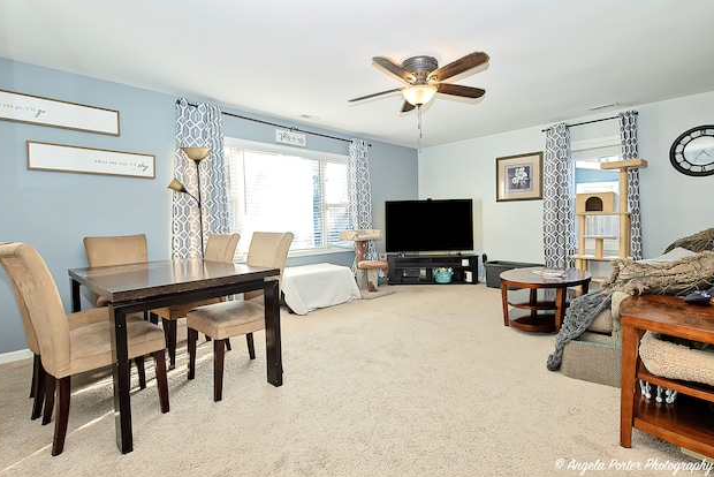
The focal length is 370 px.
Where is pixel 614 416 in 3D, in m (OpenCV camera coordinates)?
(1.34, 0.92, 1.95)

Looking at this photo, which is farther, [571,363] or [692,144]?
[692,144]

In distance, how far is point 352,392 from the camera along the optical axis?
2313mm

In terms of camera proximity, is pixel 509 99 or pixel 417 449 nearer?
pixel 417 449

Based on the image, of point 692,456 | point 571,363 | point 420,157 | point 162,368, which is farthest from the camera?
point 420,157

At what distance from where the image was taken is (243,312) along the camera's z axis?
2398 millimetres

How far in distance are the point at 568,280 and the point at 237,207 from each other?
11.9ft

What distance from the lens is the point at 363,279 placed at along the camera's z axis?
5640 mm

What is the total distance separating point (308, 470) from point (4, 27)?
3.38m

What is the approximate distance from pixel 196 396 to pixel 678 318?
2.50 m

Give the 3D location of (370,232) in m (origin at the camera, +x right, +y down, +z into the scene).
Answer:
(0.19, -0.09, 5.36)

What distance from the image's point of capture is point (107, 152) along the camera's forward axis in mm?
3437

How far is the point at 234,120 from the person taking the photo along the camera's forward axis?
4402 mm

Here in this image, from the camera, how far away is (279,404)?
216cm

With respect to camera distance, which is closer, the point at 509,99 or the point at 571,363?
the point at 571,363

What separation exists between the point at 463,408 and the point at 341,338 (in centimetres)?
148

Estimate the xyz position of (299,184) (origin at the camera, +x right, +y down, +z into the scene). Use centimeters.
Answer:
(-80, -75, 521)

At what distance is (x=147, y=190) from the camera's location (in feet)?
12.2

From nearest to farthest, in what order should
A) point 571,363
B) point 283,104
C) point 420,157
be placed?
point 571,363, point 283,104, point 420,157

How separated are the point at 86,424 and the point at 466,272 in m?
5.13

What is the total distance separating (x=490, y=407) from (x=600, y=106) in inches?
165

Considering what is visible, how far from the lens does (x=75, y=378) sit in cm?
257

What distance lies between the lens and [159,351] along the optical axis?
2.03 meters
